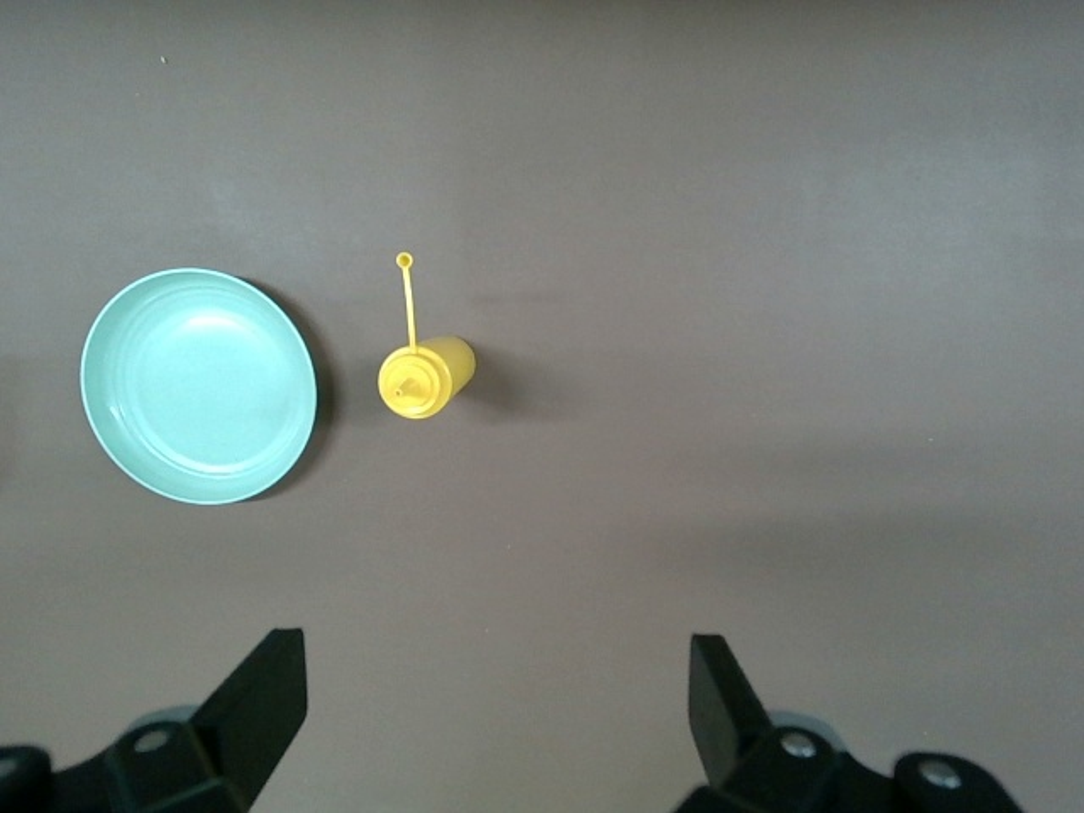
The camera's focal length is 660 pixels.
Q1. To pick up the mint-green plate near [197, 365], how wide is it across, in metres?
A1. 0.20 metres

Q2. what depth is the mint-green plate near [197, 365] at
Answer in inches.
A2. 22 inches

